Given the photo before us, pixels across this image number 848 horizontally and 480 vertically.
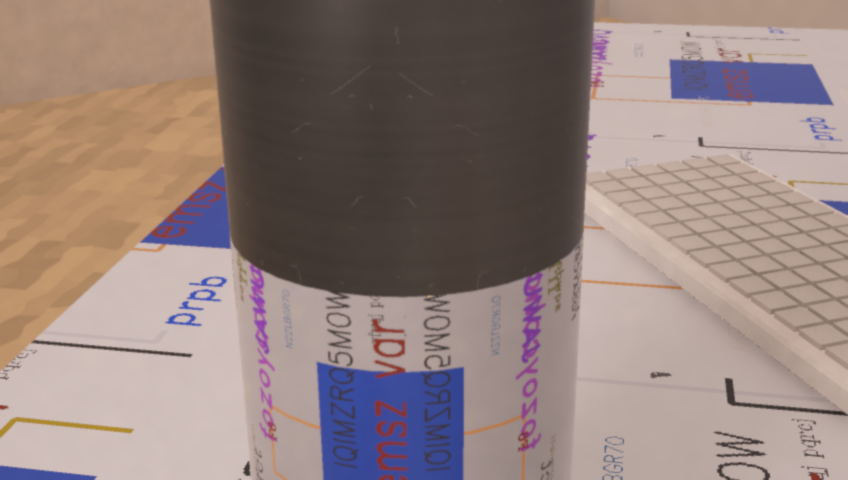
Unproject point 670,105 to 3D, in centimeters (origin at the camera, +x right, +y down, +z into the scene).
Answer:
(20.4, -11.1, 91.1)

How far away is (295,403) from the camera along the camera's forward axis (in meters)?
0.257

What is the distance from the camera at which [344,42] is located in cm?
21.6

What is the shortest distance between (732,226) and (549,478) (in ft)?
1.268

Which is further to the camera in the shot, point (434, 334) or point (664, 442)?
point (664, 442)

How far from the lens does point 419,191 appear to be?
22.7 cm

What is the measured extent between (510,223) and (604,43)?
916mm

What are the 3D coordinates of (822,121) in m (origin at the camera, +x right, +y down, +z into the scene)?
(0.313, -0.093, 0.866)

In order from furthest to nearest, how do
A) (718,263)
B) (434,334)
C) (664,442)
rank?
1. (718,263)
2. (664,442)
3. (434,334)

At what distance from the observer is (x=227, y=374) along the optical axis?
20.24 inches

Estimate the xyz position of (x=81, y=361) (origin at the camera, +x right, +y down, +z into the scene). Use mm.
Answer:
(-164, 58, 527)

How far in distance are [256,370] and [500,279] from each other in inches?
2.62

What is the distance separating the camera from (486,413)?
0.252 m

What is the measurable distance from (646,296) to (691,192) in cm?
12.1

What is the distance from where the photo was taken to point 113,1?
10.849 feet

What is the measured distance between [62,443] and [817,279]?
37.2 cm

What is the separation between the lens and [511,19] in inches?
8.61

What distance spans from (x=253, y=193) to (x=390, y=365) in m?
0.049

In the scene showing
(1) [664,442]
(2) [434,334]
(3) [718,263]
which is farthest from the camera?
(3) [718,263]

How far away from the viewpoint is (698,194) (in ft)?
2.214

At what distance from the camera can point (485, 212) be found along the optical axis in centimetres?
23.3

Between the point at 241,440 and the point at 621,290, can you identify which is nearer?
the point at 241,440

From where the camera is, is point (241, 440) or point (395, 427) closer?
point (395, 427)
